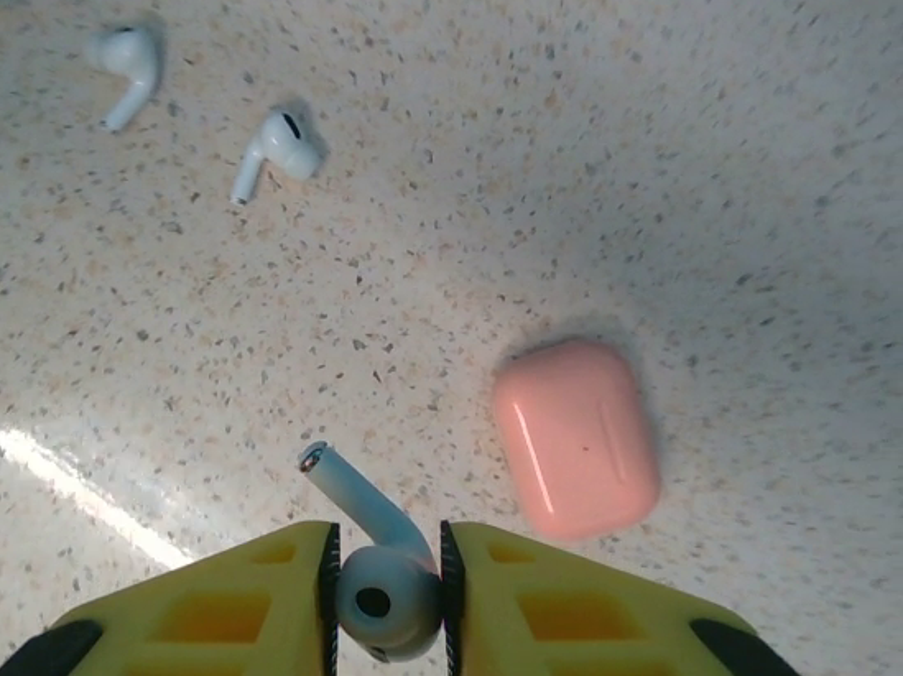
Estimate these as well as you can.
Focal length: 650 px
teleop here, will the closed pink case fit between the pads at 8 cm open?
Yes.
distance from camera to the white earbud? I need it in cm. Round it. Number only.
8
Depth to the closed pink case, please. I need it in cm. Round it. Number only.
19
